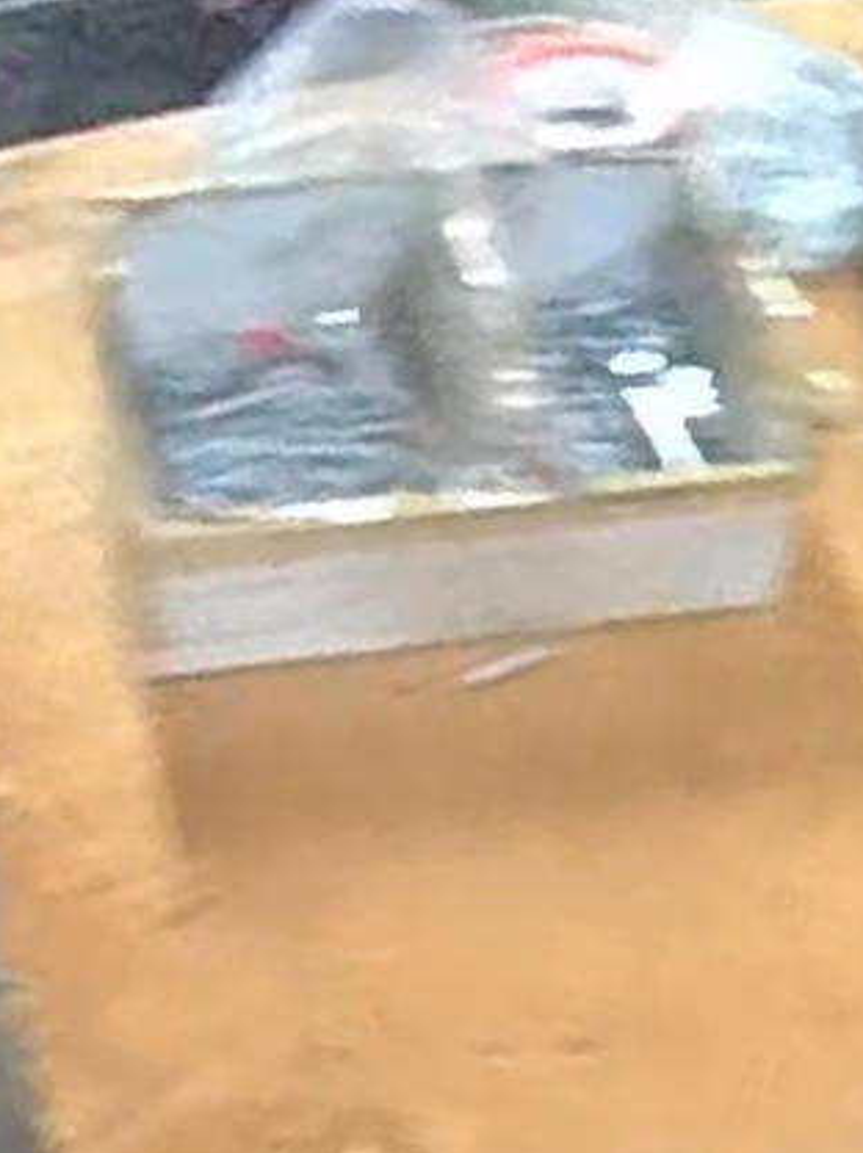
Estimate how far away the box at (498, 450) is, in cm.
68.3
